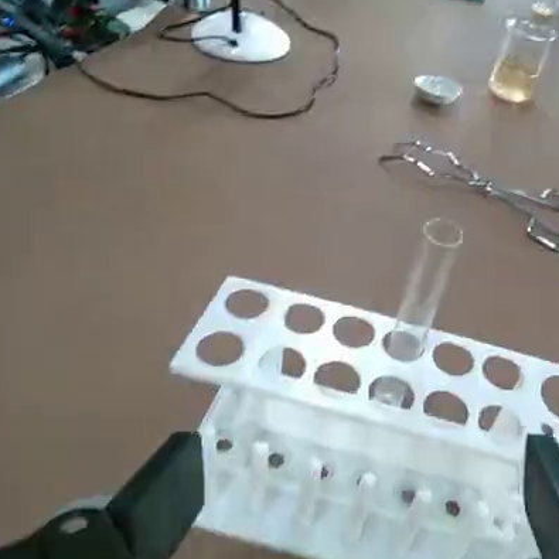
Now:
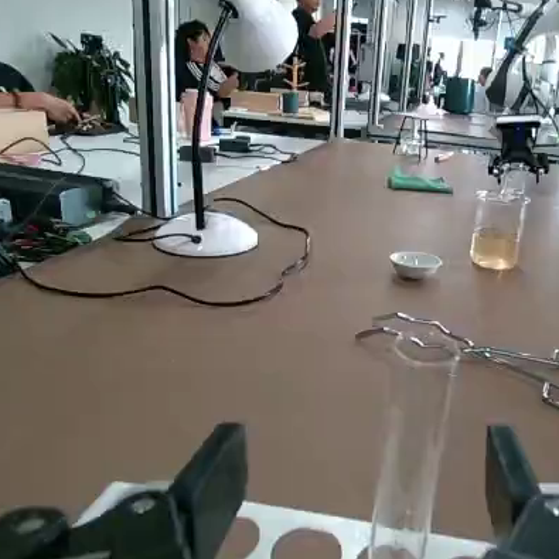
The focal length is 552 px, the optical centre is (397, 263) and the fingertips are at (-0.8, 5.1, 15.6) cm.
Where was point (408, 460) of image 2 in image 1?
[425, 285]
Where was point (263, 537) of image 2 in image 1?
[325, 320]
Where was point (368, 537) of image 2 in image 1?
[393, 326]
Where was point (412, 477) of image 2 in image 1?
[426, 296]
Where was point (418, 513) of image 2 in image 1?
[426, 317]
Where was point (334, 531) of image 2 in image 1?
[370, 320]
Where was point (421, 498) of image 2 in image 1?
[428, 312]
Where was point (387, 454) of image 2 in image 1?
[411, 279]
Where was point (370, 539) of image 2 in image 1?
[394, 328]
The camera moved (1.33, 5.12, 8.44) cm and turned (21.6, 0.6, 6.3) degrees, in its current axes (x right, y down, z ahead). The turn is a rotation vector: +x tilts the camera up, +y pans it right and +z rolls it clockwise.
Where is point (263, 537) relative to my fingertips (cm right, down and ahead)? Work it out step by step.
In image 1: (325, 320)
Lens distortion: small
Corrected for the turn = (325, 320) rotated by (-21.6, -0.6, -6.3) degrees = (330, 560)
Disparity in x = 330 - 263 = 67 px
Pixels from centre = 330 - 397 = -67 px
Depth = (focal length * move right - pixels from centre * move ahead) / disparity = (552 * 1.33 - (-67) * 8.44) / 67 = (734.16 - (-565.48)) / 67 = 1299.64 / 67 = 19.4 cm
Right of the camera = (x - centre x) * depth / focal length = (263 - 397) * 19.4 / 552 = -4.7 cm
Down from the camera = (y - centre y) * depth / focal length = (537 - 263) * 19.4 / 552 = 9.6 cm
Offset = (right, down, depth) - fingertips = (-4.7, 9.6, 19.4) - (-0.8, 5.1, 15.6) = (-3.9, 4.5, 3.8) cm
Between the fingers? no
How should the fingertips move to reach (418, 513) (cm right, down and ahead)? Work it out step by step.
In image 1: (426, 317)
Lens distortion: small, but the point shifts too little to triangulate reliably
Depth: about 16.3 cm
Right of the camera = (x - centre x) * depth / focal length = (418 - 397) * 16.3 / 552 = 0.6 cm
Down from the camera = (y - centre y) * depth / focal length = (513 - 263) * 16.3 / 552 = 7.4 cm
Offset = (right, down, depth) - fingertips = (0.6, 7.4, 16.3) - (-0.8, 5.1, 15.6) = (1.4, 2.3, 0.7) cm
Between the fingers? no
